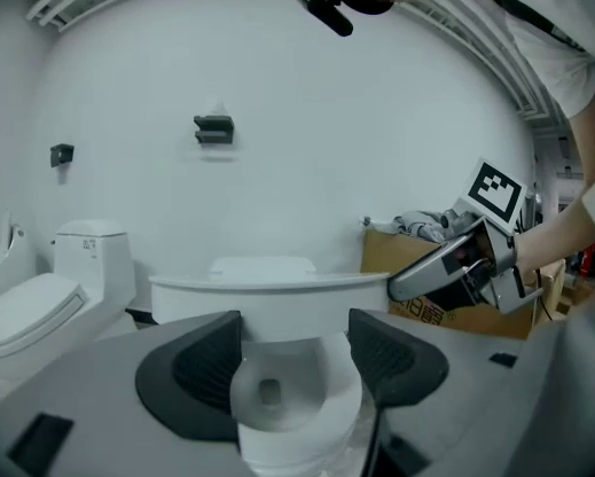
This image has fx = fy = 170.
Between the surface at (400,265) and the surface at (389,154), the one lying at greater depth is the surface at (389,154).
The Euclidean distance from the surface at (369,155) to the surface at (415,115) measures 479mm.
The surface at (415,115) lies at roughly 810mm from the camera.
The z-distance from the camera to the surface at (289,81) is 685mm.
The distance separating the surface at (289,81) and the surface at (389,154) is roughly 666mm.
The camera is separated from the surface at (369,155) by 832mm.
